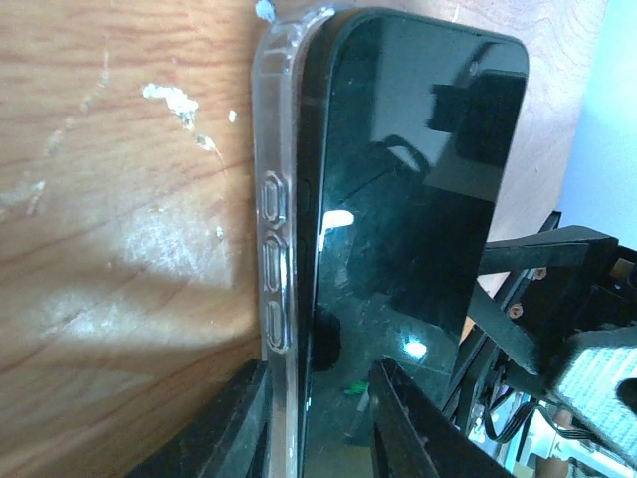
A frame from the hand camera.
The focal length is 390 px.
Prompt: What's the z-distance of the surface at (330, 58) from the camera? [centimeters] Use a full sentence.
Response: The camera is separated from the surface at (330, 58) by 6.5 cm.

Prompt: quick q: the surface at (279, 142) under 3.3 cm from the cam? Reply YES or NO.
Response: NO

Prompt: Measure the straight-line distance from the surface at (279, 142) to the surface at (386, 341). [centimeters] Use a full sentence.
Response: The vector from the surface at (279, 142) to the surface at (386, 341) has a length of 6.0 cm.

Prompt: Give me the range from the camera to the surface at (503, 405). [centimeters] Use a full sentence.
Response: Along the camera's viewing axis, the surface at (503, 405) is 36.9 cm out.

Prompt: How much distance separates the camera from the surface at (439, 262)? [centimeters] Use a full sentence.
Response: Judging by eye, the surface at (439, 262) is 10.3 cm from the camera.

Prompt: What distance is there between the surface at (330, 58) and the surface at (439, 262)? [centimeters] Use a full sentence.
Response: The real-world distance between the surface at (330, 58) and the surface at (439, 262) is approximately 6.0 cm.

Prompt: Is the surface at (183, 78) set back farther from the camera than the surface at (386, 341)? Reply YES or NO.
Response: NO

